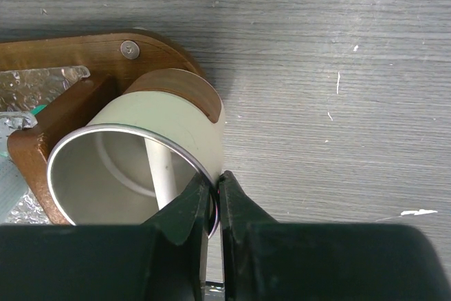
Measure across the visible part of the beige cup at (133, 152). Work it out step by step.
Actual span ≈ 9.4 cm
Opposite edges: (50, 191), (224, 111)
Span in the image = √((224 − 50)² + (191 − 111)²) = 192 px
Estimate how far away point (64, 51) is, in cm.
18.5
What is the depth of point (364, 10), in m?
0.176
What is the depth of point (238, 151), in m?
0.245
